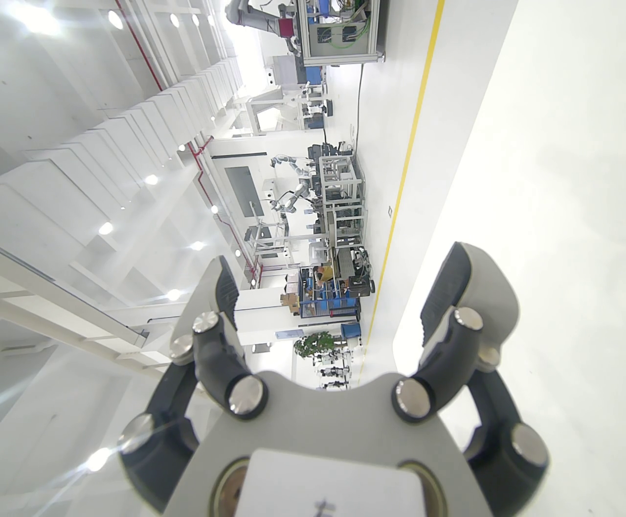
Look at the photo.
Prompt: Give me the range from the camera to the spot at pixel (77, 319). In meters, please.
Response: Roughly 3.381 meters

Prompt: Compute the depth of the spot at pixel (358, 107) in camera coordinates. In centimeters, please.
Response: Roughly 381.3 centimeters

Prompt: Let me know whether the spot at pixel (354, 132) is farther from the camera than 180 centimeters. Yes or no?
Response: Yes

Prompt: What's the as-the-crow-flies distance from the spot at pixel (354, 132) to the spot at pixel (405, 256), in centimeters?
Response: Roughly 300.9 centimeters

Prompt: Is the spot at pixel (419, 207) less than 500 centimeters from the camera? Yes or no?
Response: Yes

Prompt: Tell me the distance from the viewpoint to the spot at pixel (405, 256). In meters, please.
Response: Roughly 2.445 meters

